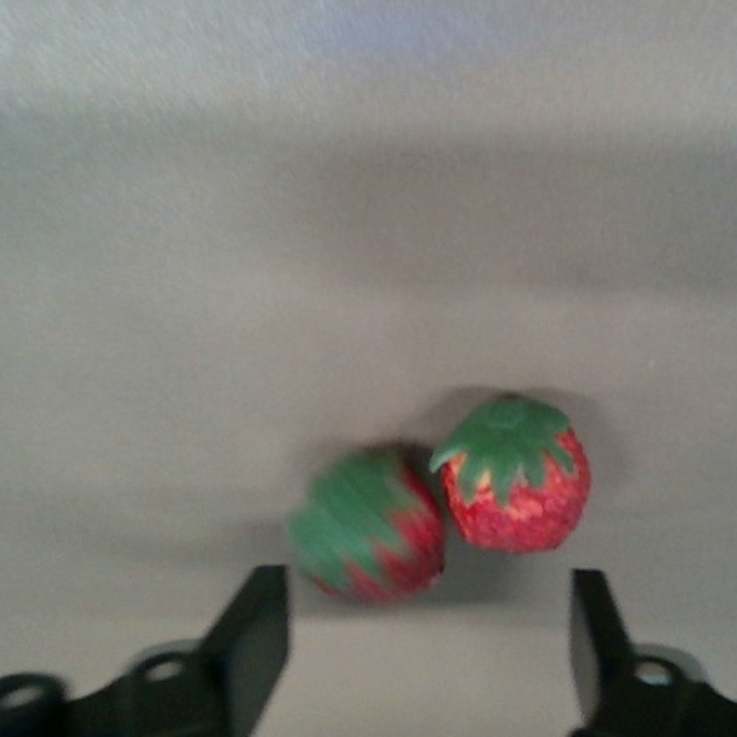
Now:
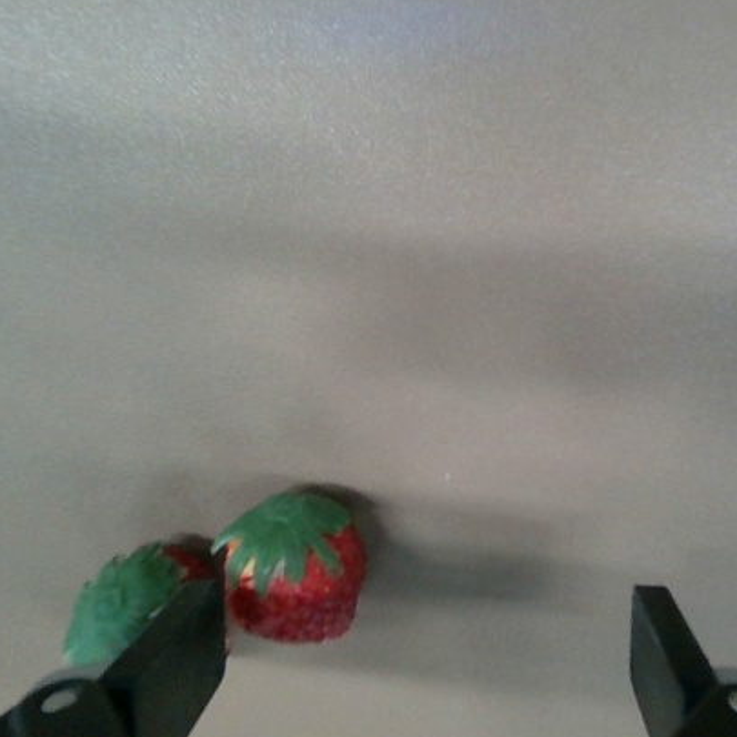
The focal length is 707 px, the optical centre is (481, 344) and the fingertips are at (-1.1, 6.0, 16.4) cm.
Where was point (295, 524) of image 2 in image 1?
[523, 430]
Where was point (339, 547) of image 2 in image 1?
[569, 448]
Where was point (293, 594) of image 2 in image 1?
[533, 499]
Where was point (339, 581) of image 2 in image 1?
[574, 482]
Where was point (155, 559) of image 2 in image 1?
[365, 483]
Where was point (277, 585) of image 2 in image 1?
[518, 491]
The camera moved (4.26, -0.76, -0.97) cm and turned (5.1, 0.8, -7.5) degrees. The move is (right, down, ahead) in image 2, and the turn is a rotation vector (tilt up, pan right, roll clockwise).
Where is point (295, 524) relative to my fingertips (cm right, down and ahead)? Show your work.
In image 1: (523, 430)
Lens distortion: small
Without the rotation = (523, 430) rotated by (-5.1, -0.8, 7.5) degrees = (498, 499)
Shift in x = 498 - 295 = 203 px
Pixels from centre = 498 - 481 = 17 px
Depth = (focal length * move right - pixels from centre * move ahead) / shift = (707 * 4.26 - 17 * (-0.97)) / 203 = (3011.82 - (-16.49)) / 203 = 3028.31 / 203 = 14.9 cm
Right of the camera = (x - centre x) * depth / focal length = (295 - 481) * 14.9 / 707 = -3.9 cm
Down from the camera = (y - centre y) * depth / focal length = (524 - 344) * 14.9 / 707 = 3.8 cm
From the fingertips = (right, down, depth) - fingertips = (-3.9, 3.8, 14.9) - (-1.1, 6.0, 16.4) = (-2.8, -2.2, -1.5) cm
Between the fingers? no
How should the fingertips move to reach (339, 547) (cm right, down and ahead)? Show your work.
In image 1: (569, 448)
Lens distortion: small
Without the rotation = (569, 448) rotated by (-5.1, -0.8, 7.5) degrees = (542, 523)
Shift in x = 542 - 339 = 203 px
Pixels from centre = 542 - 481 = 61 px
Depth = (focal length * move right - pixels from centre * move ahead) / shift = (707 * 4.26 - 61 * (-0.97)) / 203 = (3011.82 - (-59.17)) / 203 = 3070.99 / 203 = 15.1 cm
Right of the camera = (x - centre x) * depth / focal length = (339 - 481) * 15.1 / 707 = -3.0 cm
Down from the camera = (y - centre y) * depth / focal length = (547 - 344) * 15.1 / 707 = 4.3 cm
From the fingertips = (right, down, depth) - fingertips = (-3.0, 4.3, 15.1) - (-1.1, 6.0, 16.4) = (-1.9, -1.7, -1.3) cm
Between the fingers? maybe
